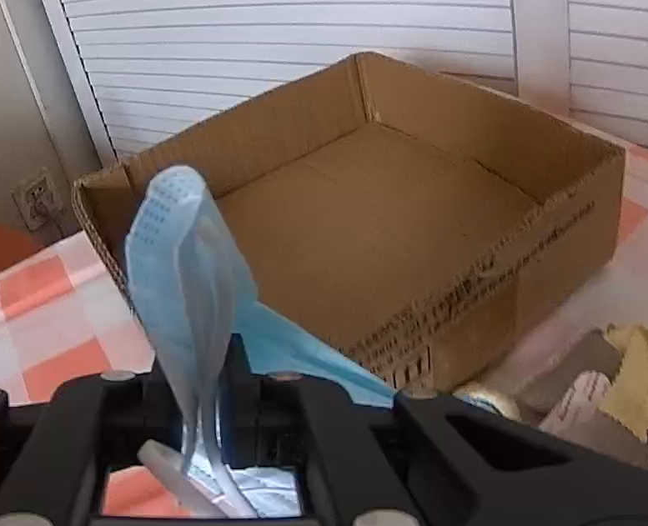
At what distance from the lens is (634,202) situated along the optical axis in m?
0.385

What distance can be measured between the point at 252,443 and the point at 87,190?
332mm

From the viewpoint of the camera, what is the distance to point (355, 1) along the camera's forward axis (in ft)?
2.003

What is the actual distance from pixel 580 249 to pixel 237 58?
56.2 cm

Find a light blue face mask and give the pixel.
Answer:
(190, 274)

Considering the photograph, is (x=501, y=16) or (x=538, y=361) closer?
(x=538, y=361)

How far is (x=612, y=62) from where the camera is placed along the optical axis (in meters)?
0.474

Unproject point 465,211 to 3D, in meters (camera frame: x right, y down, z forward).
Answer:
(0.091, -0.031, 0.391)

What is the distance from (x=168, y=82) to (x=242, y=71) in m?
0.152

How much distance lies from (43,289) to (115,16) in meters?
0.560

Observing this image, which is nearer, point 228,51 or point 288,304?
point 288,304

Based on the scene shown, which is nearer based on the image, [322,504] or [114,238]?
[322,504]

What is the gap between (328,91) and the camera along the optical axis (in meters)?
0.473

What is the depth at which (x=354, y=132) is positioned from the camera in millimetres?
501

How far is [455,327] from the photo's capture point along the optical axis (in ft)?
0.878

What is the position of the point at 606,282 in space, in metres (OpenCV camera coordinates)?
(0.168, 0.014, 0.341)

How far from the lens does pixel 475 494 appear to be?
68 millimetres

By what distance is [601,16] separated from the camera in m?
0.454

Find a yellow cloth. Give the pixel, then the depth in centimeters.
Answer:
[636, 358], 24.7 centimeters
